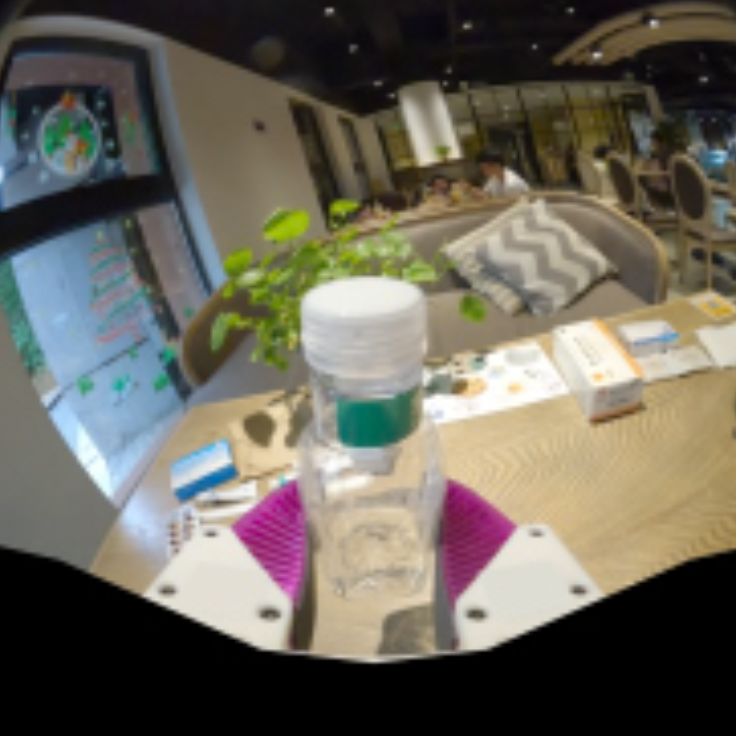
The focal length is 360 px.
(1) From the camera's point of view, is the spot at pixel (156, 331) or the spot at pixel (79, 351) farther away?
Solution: The spot at pixel (156, 331).
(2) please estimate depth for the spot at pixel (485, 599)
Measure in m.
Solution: ~0.07 m.
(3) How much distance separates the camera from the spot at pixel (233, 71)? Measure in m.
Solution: ~1.83 m.
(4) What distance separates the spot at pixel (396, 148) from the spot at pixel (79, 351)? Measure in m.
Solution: ~6.15 m.
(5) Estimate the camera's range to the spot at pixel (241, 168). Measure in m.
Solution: ~1.92 m.
